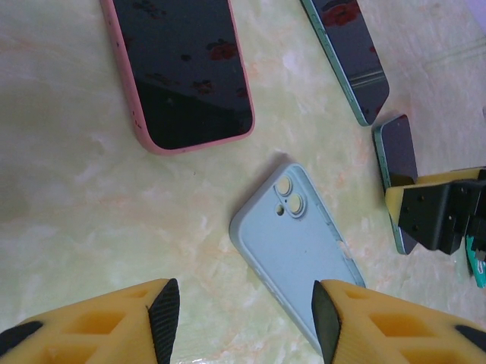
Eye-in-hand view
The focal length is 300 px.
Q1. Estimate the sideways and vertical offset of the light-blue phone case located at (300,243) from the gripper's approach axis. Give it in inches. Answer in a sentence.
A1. To line the gripper up with the light-blue phone case located at (300,243) in its own frame, it should move 1.5 in right and 2.9 in down.

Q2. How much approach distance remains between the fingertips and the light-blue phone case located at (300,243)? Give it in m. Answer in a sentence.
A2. The gripper's remaining advance to be level with the light-blue phone case located at (300,243) is 0.101 m.

